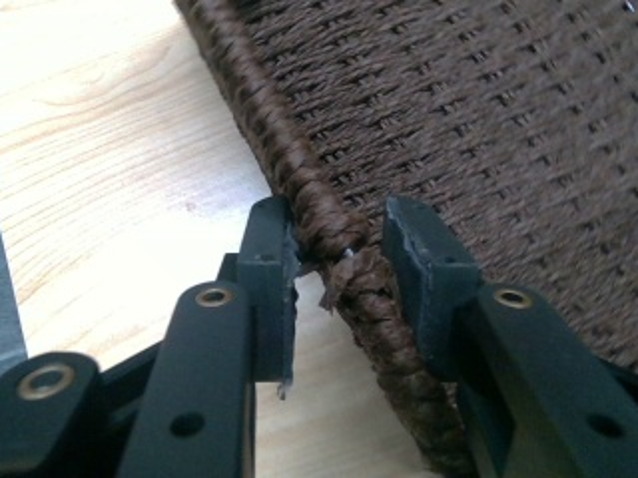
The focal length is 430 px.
Question: Tell me the distance between the camera and pixel (575,66).
Answer: 0.199 m

Question: Which is further into the scene, pixel (218,148) or pixel (262,228)?
Answer: pixel (218,148)

Question: Between pixel (318,102) and pixel (218,148), what's the distance?
Answer: 0.057 m

Question: Tell me how much more distant pixel (116,104) is than pixel (318,102).
Answer: 0.034 m

